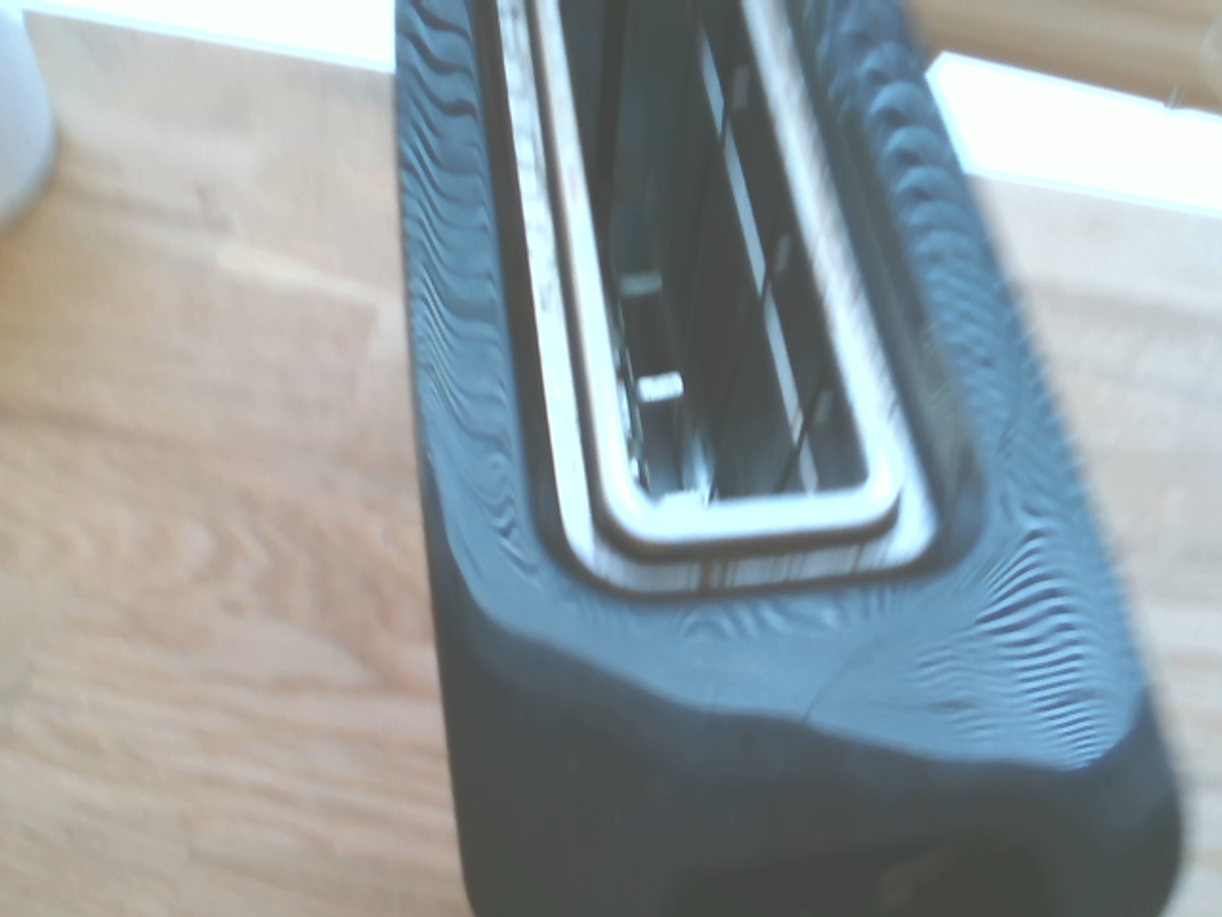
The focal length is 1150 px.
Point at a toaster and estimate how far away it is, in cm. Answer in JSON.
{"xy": [766, 631], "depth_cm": 13.1}
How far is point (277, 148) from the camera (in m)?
0.352
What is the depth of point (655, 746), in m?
0.122
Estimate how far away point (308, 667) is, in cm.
27.9
